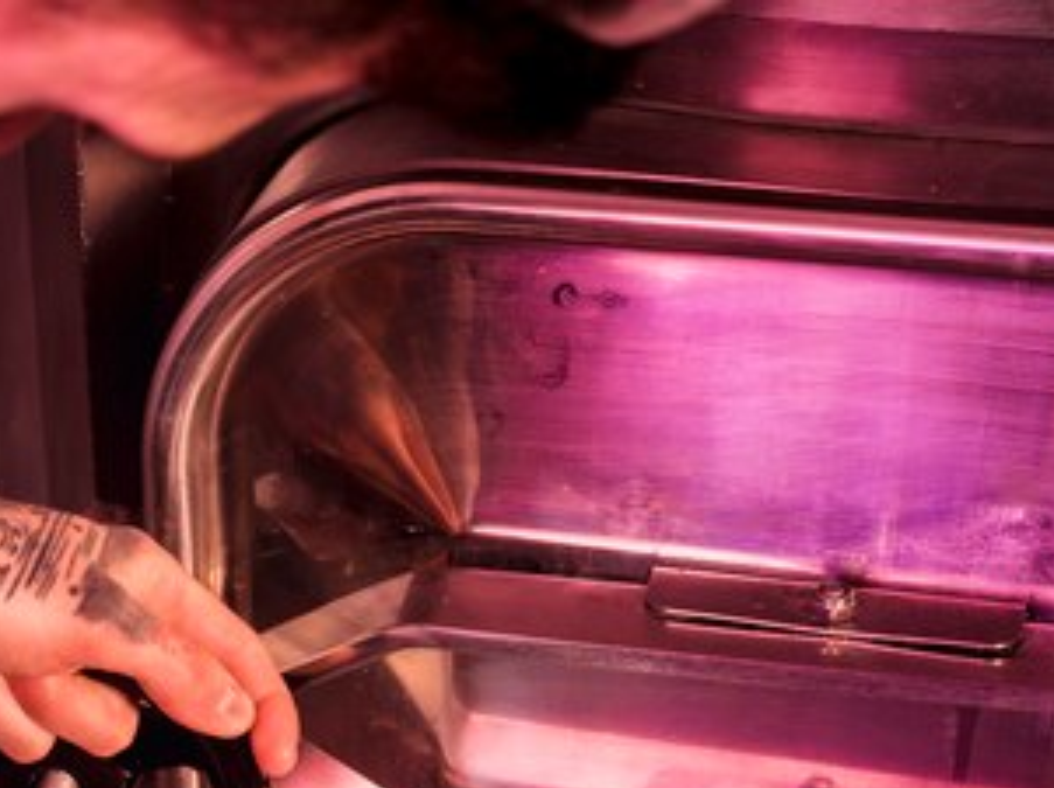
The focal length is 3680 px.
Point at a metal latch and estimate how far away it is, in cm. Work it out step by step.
Position in the image: (838, 611)
Edge pixels: (646, 590), (1024, 632)
Span in the image = √((1024 − 646)² + (632 − 590)²) = 380 px
True span ≈ 14.3 cm
Depth = focal length × true span ÷ span in the image = 3680 × 14.3 ÷ 380 = 138.5 cm
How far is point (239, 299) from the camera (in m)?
1.34
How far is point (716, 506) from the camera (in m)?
1.42
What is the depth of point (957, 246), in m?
1.26
